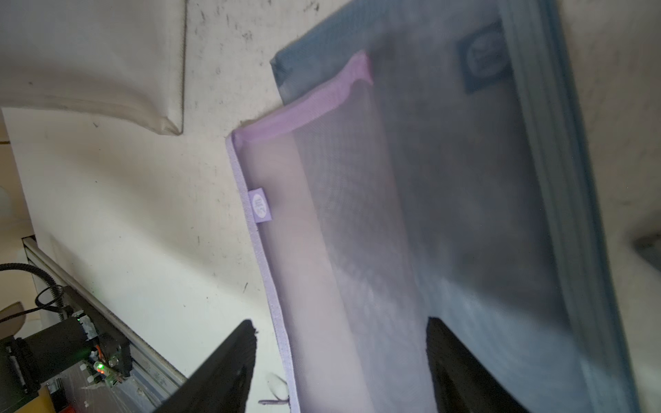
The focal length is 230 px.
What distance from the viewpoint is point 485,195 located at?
0.336 ft

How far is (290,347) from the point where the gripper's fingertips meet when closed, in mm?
104

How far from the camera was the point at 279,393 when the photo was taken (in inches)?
7.66

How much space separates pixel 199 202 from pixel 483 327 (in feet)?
0.70

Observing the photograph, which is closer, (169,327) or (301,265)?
(301,265)

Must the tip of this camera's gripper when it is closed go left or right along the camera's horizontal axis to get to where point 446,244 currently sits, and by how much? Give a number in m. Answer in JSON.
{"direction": "right", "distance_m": 0.054}

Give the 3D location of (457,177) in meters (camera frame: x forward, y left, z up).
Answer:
(0.106, -0.055, 0.010)

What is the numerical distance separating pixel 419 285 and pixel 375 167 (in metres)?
0.06

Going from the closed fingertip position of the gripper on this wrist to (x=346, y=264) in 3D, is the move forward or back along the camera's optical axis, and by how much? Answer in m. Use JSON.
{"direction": "forward", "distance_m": 0.046}

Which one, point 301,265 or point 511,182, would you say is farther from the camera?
point 301,265

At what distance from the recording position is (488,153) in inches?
3.89

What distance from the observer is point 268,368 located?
194 millimetres

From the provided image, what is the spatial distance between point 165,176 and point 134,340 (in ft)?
0.86

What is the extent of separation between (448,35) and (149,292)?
0.36 m

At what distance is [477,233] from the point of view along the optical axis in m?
0.11

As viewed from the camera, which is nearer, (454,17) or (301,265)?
(454,17)

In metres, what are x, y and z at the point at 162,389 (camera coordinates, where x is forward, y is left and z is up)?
(0.310, 0.234, -0.234)

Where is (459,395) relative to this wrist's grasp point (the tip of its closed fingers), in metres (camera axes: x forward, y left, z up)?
(-0.022, -0.038, -0.007)

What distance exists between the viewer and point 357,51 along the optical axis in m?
0.11

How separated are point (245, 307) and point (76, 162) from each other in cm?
30.7

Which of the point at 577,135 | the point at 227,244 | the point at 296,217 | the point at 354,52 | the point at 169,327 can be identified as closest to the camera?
the point at 577,135

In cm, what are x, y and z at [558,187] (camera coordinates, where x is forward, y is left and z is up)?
(9.1, -8.7, 0.5)

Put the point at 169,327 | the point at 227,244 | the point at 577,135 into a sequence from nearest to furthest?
the point at 577,135 < the point at 227,244 < the point at 169,327

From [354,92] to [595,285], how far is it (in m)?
0.13

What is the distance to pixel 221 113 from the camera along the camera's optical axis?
16.3cm

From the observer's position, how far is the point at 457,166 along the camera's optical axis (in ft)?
0.34

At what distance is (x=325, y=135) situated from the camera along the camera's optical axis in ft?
0.42
